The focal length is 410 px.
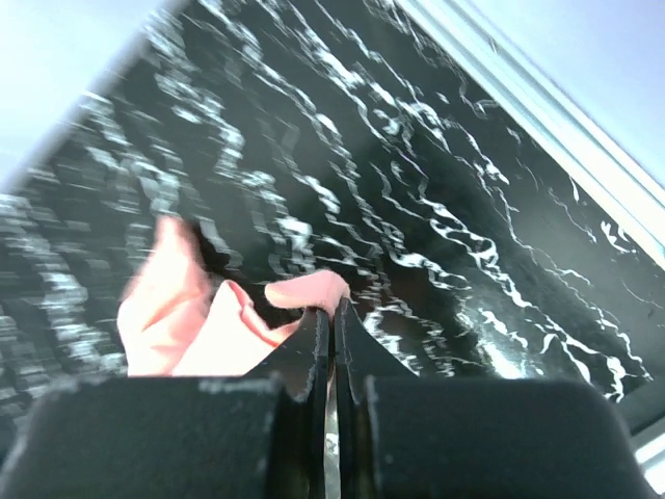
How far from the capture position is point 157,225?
53.6cm

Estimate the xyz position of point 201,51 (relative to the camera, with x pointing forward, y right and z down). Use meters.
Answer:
(0.528, -0.178, -0.265)

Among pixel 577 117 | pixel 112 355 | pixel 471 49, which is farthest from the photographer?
pixel 112 355

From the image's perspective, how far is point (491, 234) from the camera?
424 mm

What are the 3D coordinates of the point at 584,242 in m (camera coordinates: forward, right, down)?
(0.401, 0.246, -0.011)

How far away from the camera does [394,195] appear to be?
453 millimetres

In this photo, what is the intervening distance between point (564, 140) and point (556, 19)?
112 millimetres

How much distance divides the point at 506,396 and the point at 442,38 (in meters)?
0.49

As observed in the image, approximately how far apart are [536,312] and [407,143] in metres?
0.22

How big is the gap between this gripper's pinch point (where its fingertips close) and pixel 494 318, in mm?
322

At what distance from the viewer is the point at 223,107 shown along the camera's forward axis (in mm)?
516

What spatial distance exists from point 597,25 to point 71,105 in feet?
2.10

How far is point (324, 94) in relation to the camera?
1.574 ft

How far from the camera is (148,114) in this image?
1.793 ft

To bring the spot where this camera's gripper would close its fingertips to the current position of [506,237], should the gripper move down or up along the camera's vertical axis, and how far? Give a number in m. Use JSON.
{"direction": "up", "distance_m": 0.036}

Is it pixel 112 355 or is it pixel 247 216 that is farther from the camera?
pixel 112 355

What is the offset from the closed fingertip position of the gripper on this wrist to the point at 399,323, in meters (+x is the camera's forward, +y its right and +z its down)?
(0.298, 0.071, 0.057)

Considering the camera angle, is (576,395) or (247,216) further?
(247,216)

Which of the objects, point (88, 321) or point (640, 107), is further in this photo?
point (88, 321)

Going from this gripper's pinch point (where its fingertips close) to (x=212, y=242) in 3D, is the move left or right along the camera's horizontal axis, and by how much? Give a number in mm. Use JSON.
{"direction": "left", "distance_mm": 155}

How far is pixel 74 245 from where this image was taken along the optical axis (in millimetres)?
572

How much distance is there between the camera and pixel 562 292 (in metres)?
0.40

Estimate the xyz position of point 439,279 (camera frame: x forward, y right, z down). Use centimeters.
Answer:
(43.7, 11.0, 2.7)

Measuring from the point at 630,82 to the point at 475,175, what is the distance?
151 mm

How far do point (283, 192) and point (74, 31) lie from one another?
0.33 m

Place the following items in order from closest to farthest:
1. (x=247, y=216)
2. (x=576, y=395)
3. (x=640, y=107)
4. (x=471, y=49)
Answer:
(x=576, y=395)
(x=640, y=107)
(x=471, y=49)
(x=247, y=216)

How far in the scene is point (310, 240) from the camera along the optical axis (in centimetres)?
47.8
